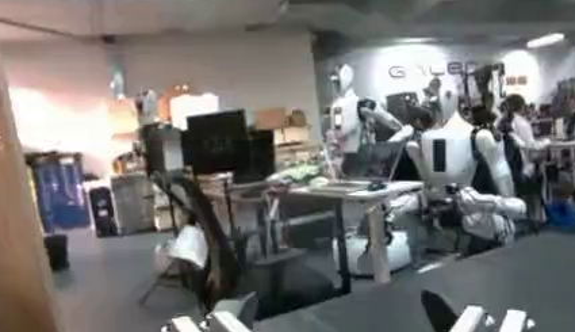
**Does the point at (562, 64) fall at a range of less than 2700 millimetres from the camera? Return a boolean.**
false

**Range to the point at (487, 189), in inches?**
78.8 inches from the camera.

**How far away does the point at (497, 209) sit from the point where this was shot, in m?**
1.861 metres, roughly.

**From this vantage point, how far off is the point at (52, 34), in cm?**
615.3 centimetres from the camera.

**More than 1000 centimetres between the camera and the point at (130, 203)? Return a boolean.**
false

